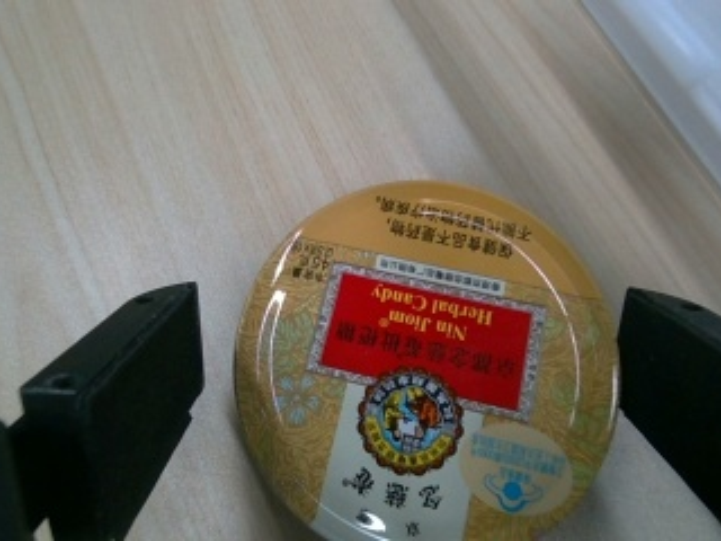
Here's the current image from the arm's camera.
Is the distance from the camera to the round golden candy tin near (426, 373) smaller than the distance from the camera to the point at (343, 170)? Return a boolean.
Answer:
true
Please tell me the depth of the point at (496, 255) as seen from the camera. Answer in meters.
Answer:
about 0.095 meters
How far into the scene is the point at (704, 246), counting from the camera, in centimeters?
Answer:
about 11.7 centimeters
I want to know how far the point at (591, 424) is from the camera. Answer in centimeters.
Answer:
about 8.6 centimeters
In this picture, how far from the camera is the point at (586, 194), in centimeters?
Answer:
about 12.2 centimeters
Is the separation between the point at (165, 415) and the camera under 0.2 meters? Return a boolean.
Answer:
true
